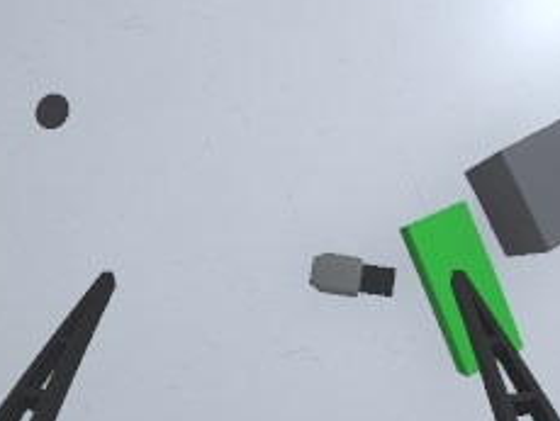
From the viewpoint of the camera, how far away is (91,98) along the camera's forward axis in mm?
281

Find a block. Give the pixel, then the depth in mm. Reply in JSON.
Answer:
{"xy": [449, 251], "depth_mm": 252}

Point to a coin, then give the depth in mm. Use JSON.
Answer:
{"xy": [52, 110], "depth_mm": 279}

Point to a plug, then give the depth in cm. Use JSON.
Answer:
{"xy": [349, 276], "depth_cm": 25.5}

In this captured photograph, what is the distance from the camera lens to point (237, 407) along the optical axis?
0.261 m

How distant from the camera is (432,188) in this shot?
0.274 m

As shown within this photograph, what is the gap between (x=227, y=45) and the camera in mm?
284

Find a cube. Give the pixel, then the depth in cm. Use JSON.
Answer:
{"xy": [546, 188], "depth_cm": 22.2}

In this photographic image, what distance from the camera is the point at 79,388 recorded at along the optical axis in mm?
262

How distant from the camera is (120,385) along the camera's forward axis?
0.262m

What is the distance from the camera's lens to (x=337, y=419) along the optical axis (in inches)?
10.21

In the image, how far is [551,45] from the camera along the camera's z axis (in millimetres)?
284
